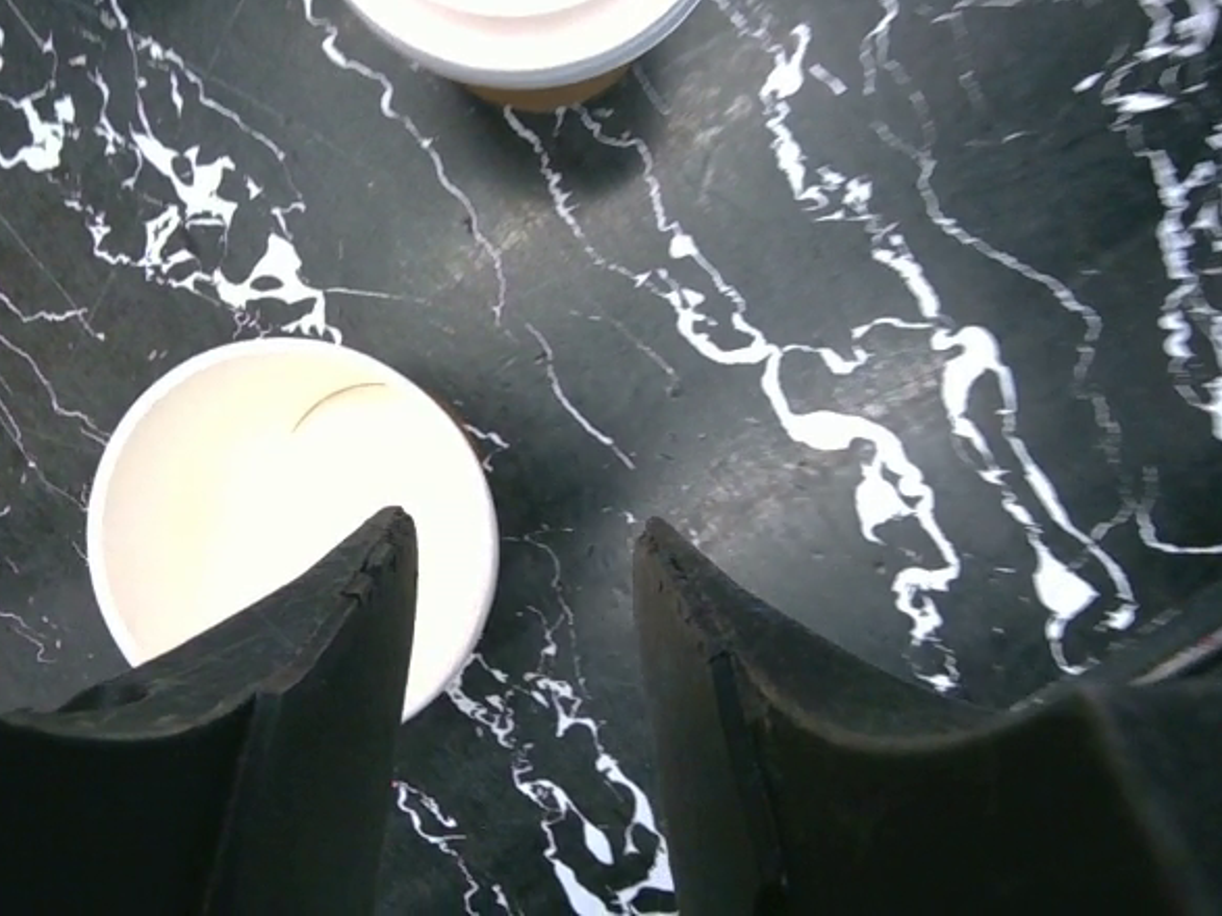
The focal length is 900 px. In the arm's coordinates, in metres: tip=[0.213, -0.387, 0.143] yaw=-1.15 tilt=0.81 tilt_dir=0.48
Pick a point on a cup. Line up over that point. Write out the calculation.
Cup: at (205, 459)
Spot straight below the gripper: (548, 453)
Gap right in the picture: about -0.073 m
Gap up in the picture: about 0.006 m
Picture right, in the arm's axes = (cos(yaw), sin(yaw)) = (cos(-1.15), sin(-1.15)) = (0.408, -0.913)
Picture up, in the arm's axes = (-sin(yaw), cos(yaw)) = (0.913, 0.408)
Move = gap right * picture right + gap up * picture up = -0.073 * (0.408, -0.913) + 0.006 * (0.913, 0.408) = (-0.024, 0.069) m
New position = tip + move = (0.213, -0.387) + (-0.024, 0.069) = (0.189, -0.318) m
Length of the move = sqrt((-0.024)^2 + 0.069^2) = 0.073 m
Lined up before moving (within 0.02 m)? 0.073 >= 0.02, so no
